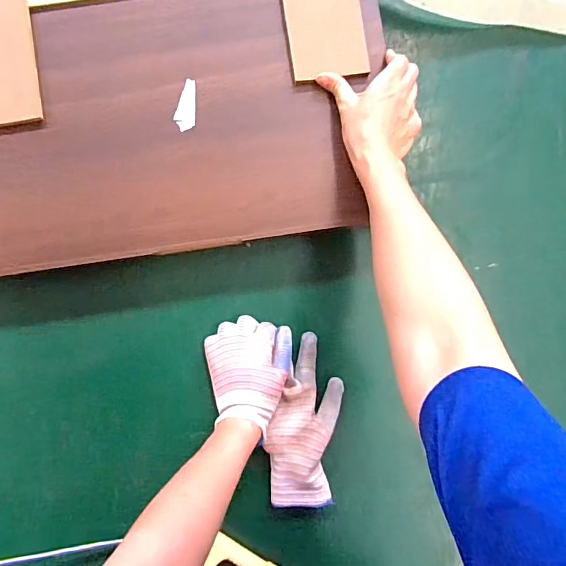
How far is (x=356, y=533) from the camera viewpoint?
538 millimetres

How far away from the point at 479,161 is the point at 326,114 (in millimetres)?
212

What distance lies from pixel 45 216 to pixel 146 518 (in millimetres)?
332

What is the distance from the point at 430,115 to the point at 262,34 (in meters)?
0.227

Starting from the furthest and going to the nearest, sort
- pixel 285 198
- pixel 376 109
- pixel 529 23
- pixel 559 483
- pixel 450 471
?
pixel 529 23 → pixel 285 198 → pixel 376 109 → pixel 450 471 → pixel 559 483

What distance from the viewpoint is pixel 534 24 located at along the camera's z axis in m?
0.564

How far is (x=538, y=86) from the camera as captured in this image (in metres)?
0.576

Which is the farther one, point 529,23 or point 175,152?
point 529,23

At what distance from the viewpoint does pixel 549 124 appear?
0.580 meters

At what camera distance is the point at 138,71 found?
0.486m

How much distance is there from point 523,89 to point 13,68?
23.98 inches

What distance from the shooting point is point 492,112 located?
1.882ft

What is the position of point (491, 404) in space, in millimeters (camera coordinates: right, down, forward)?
(130, 76, 295)

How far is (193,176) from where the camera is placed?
0.503m

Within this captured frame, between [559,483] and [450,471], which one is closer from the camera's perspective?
[559,483]

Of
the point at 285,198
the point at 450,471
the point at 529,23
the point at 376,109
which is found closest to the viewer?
the point at 450,471

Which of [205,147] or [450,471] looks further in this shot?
[205,147]

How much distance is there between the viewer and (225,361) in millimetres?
516

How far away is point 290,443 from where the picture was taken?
516 millimetres

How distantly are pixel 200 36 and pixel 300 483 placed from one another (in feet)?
1.707

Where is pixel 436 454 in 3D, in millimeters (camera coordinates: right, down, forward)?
(98, 110, 302)

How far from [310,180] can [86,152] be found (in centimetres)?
25.3

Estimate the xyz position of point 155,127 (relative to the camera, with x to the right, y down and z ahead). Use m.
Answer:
(-0.145, -0.175, 0.490)
